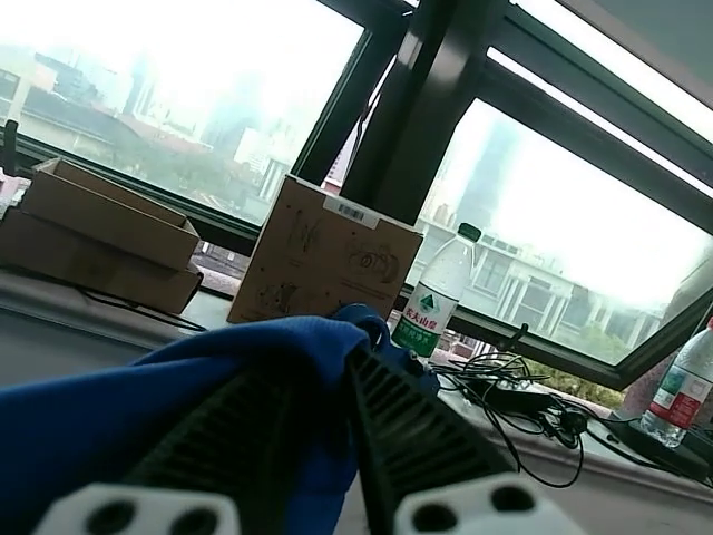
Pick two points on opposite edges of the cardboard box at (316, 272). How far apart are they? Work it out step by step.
Physical span ~ 18.2 cm
Edges: (255, 246), (392, 305)
Span in the image = sqrt((392 - 255)**2 + (305 - 246)**2) = 149 px
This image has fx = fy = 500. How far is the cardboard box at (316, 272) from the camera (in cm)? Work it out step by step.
Distance = focal length * physical span / span in the image = 500 * 18.2 / 149 = 61.1 cm
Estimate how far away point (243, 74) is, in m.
0.761
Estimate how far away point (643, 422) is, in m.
0.779
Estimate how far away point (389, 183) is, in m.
0.651
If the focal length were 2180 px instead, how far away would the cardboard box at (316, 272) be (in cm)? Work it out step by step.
Distance = focal length * physical span / span in the image = 2180 * 18.2 / 149 = 266.3 cm
